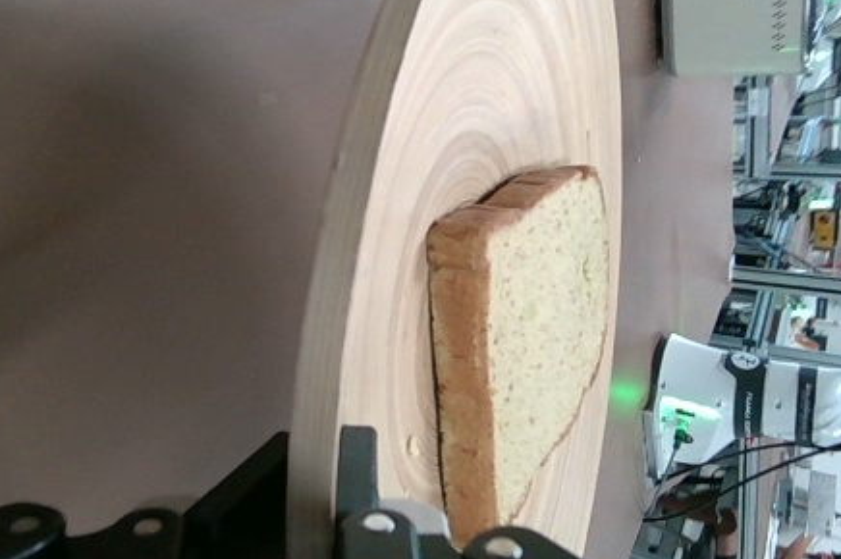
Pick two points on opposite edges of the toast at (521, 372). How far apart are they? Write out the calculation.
True span ≈ 11.8 cm
Endpoints: (514, 176), (527, 499)
Span in pixels = √((527 - 514)² + (499 - 176)²) = 323 px
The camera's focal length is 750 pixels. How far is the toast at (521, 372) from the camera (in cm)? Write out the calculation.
Distance from the camera = focal length · true span / span in pixels = 750 · 11.8 / 323 = 27.4 cm
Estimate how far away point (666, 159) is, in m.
1.081
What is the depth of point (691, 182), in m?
1.241
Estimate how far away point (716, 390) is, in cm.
108.4
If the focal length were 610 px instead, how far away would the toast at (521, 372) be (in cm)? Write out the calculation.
Distance from the camera = focal length · true span / span in pixels = 610 · 11.8 / 323 = 22.3 cm
